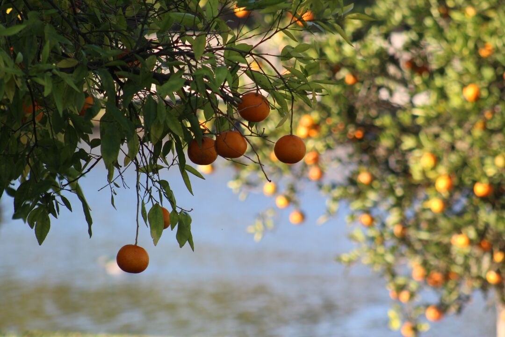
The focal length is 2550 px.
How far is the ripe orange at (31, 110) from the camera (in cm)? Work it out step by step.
Edges: (24, 112), (43, 112)
Real span ≈ 4.1 cm
Span in the image = 43 - 24 = 19 px
Distance from the camera = focal length · real span / span in the image = 2550 · 4.1 / 19 = 550.3 cm
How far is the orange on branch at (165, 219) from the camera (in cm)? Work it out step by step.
Edges: (163, 207), (166, 229)
Real span ≈ 4.5 cm
Span in the image = √((166 - 163)² + (229 - 207)²) = 22 px
Distance from the camera = focal length · real span / span in the image = 2550 · 4.5 / 22 = 521.6 cm
